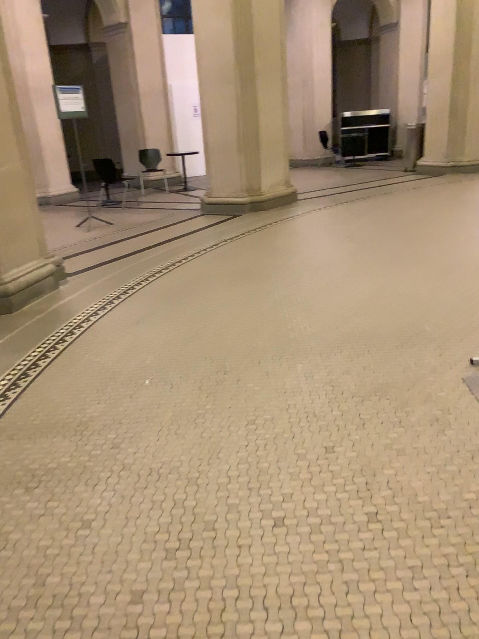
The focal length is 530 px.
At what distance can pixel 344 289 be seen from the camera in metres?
4.07

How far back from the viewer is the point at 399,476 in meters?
1.98

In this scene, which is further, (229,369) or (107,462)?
(229,369)

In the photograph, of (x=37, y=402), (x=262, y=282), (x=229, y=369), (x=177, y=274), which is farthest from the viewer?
(x=177, y=274)

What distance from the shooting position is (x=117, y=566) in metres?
1.66

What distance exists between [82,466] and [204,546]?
2.32 feet

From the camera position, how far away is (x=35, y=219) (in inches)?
176

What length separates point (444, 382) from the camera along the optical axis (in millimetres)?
2641

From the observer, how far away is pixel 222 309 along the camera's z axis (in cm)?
383

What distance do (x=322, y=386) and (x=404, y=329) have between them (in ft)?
2.95

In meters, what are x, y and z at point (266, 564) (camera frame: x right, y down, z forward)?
(0.09, 0.78, 1.64)

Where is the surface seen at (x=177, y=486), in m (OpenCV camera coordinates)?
(-0.23, 0.66, 2.01)

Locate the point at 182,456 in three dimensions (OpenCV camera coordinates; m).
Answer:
(-0.23, 0.60, 2.19)

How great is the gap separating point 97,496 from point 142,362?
1.19 m

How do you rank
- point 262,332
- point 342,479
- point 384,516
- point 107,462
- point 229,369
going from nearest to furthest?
point 384,516 → point 342,479 → point 107,462 → point 229,369 → point 262,332

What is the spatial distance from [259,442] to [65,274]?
3.32 metres

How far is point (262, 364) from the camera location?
9.71ft

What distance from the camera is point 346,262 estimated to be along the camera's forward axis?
478 cm

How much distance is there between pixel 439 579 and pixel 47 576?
46.7 inches

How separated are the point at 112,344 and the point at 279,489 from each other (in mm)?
1751

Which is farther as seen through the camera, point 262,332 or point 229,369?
point 262,332

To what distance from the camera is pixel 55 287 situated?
462 cm
